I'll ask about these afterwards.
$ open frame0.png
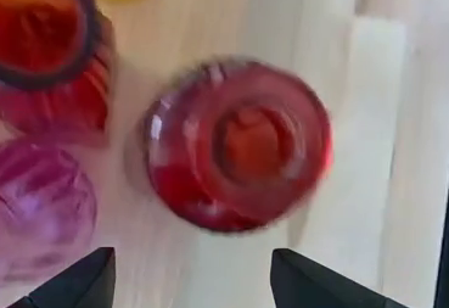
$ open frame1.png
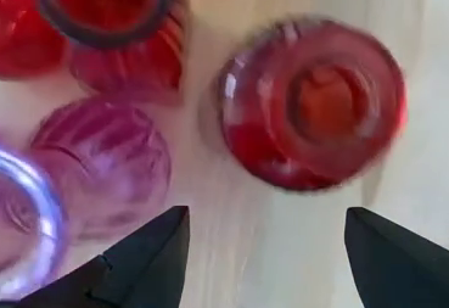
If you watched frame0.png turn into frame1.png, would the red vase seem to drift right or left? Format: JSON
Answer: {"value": "right"}
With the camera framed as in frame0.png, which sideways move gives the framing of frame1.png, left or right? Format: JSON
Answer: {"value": "left"}
